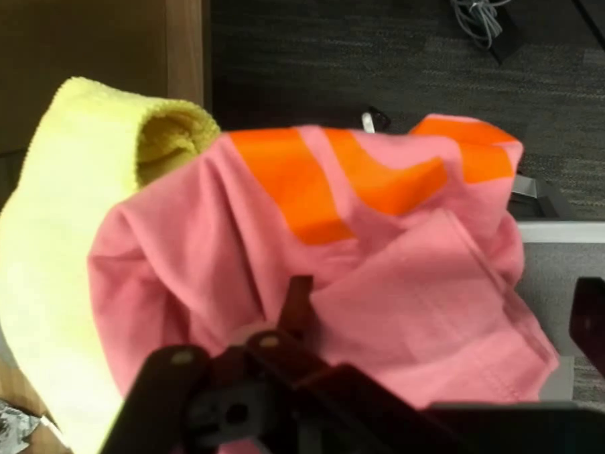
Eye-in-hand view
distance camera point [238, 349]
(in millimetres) 123 mm
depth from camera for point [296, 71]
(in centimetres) 121.9 cm
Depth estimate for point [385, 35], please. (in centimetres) 116.1 cm
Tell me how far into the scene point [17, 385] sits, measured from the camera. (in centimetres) 69.3 cm
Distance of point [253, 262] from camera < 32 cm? yes
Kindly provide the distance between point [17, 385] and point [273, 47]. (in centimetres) 88.5 cm
